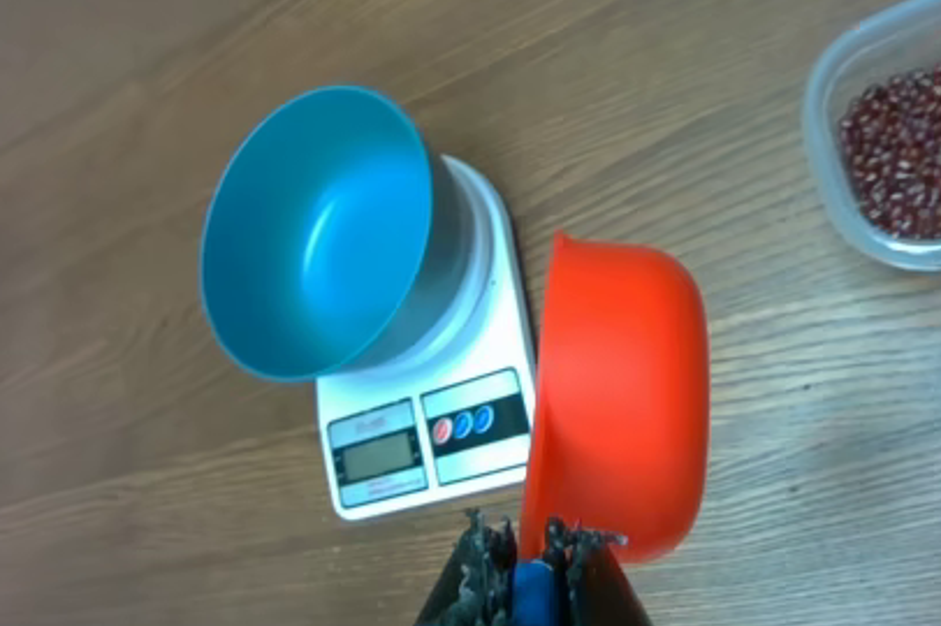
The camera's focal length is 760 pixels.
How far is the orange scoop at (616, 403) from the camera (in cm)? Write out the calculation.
Actual span ≈ 2.8 cm
Edge pixels: (538, 395), (707, 414)
Apparent span = √((707 − 538)² + (414 − 395)²) = 170 px
Distance from the camera = focal length × actual span ÷ apparent span = 760 × 2.8 ÷ 170 = 12.5 cm
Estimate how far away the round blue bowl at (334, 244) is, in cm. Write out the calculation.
Actual span ≈ 16.2 cm
Edge pixels: (332, 89), (332, 369)
Apparent span = 369 − 89 = 280 px
Distance from the camera = focal length × actual span ÷ apparent span = 760 × 16.2 ÷ 280 = 44.0 cm
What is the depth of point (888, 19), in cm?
32.7
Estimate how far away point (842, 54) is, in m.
0.333
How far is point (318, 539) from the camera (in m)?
0.492
